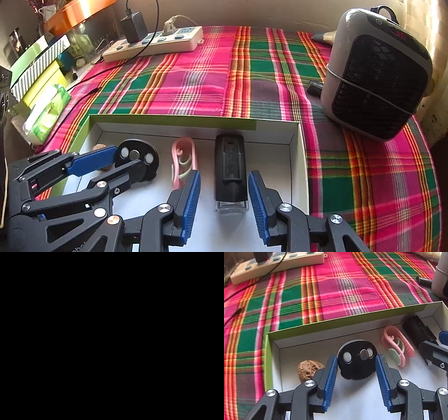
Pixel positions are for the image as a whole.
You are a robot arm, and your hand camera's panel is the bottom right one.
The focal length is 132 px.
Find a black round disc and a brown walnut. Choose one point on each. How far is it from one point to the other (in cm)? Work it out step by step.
Black round disc: pixel (357, 360), depth: about 12.4 cm
Brown walnut: pixel (309, 370), depth: about 10.9 cm
Gap across the image: about 4.4 cm
Depth gap = 12.4 - 10.9 = 1.5 cm
Total distance = sqrt(gap across the image^2 + depth gap^2) = sqrt(4.4^2 + 1.5^2) = 4.6 cm
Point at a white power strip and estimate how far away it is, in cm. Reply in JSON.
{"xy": [300, 259], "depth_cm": 24.7}
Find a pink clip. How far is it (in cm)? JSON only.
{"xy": [396, 348], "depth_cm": 14.1}
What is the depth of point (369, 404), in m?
0.12
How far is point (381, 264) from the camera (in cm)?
29.1
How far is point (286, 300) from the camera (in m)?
0.20
